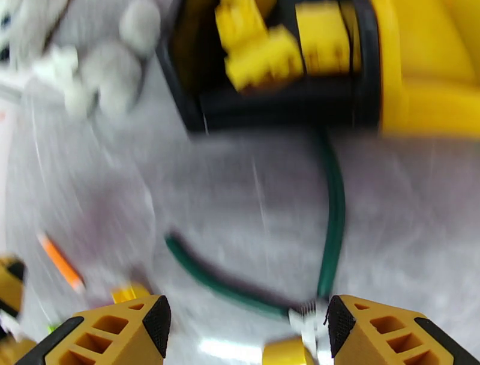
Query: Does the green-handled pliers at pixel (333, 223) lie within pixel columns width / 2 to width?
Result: Yes
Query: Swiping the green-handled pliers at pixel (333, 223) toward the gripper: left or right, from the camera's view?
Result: Left
